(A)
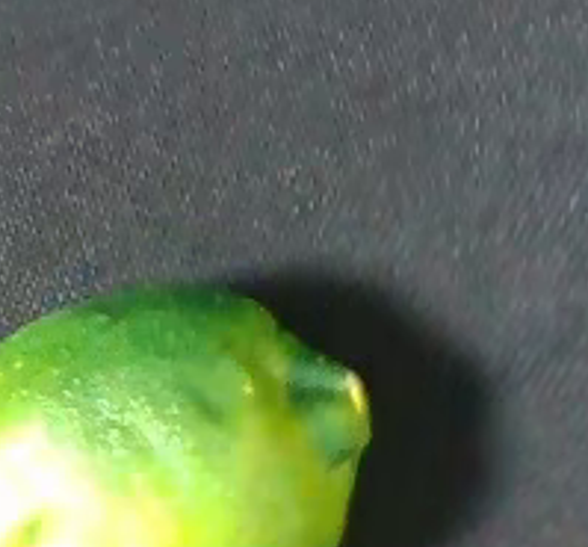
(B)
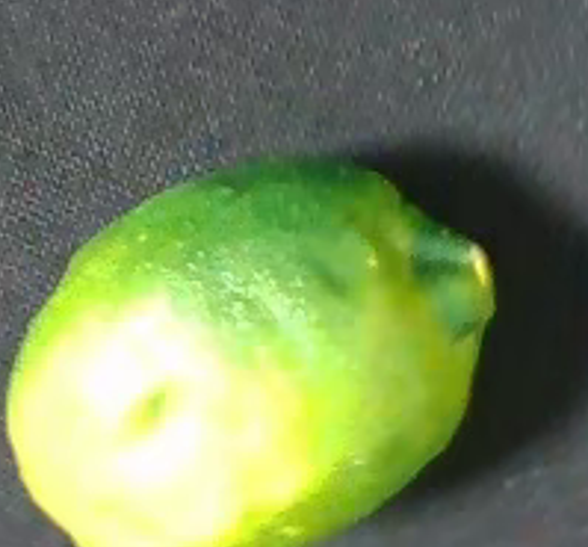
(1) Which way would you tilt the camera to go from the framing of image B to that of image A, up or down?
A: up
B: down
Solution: A: up
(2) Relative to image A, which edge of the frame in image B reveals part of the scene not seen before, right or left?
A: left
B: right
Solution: A: left
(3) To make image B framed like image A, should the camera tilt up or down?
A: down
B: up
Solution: B: up
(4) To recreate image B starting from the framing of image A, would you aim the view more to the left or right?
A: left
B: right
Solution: A: left
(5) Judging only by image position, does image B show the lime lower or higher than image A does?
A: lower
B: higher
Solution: B: higher
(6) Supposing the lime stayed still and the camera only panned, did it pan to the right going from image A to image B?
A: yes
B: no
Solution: B: no
